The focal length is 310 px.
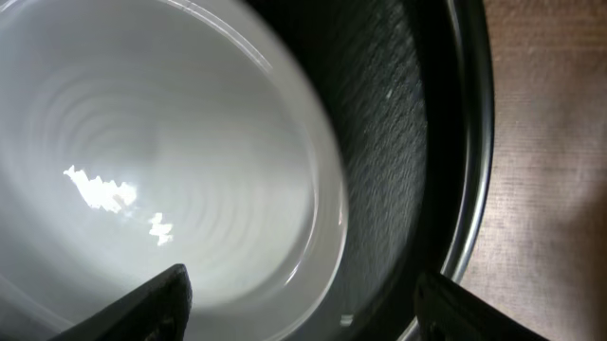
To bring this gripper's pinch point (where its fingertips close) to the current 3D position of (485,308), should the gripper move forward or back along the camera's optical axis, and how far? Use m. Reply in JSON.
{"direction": "back", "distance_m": 0.028}

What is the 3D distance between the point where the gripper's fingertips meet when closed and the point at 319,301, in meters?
0.08

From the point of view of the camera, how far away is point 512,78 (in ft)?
0.36

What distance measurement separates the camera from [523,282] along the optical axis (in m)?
0.14

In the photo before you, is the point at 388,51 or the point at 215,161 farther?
the point at 215,161

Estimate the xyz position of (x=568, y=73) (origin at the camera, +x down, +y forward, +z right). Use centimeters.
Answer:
(-3.4, 10.8, 9.5)

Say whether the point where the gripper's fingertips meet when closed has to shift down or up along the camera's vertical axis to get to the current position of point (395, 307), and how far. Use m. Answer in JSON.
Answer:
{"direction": "down", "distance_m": 0.034}

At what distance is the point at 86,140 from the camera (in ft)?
0.46

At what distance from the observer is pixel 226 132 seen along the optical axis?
12.9 cm

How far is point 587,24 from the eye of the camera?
101 mm

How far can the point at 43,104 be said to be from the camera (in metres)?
0.13

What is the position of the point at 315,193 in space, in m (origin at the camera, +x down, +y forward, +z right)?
(0.010, 0.135, 0.006)

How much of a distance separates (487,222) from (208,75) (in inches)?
5.28

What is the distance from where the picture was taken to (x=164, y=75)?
123 millimetres

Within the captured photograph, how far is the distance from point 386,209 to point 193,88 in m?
0.10

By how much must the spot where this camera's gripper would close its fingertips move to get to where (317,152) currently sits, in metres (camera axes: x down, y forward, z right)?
(-0.042, 0.032, 0.007)

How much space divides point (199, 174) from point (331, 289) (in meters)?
0.09

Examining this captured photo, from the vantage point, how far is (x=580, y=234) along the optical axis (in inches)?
5.16

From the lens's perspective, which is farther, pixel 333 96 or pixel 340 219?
pixel 340 219

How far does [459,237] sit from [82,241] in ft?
0.59

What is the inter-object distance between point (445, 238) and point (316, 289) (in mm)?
68

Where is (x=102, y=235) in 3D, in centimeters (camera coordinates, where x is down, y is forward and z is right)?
(3.4, 15.8, -10.2)

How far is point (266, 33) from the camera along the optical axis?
0.367 feet

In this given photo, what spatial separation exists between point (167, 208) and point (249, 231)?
1.63 inches
